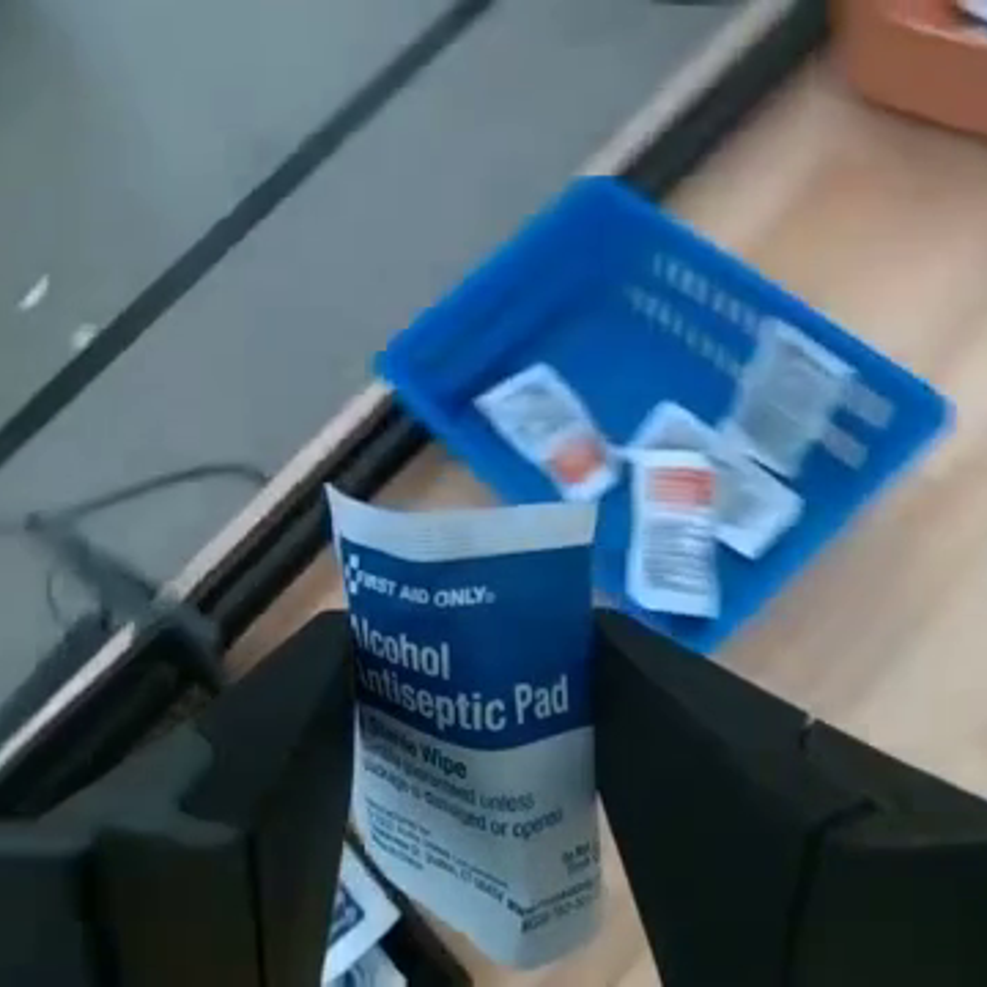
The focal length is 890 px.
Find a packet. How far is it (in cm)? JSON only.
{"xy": [535, 412], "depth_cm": 35.0}
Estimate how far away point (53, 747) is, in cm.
30.0
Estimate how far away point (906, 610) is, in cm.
29.3
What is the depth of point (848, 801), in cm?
6.1
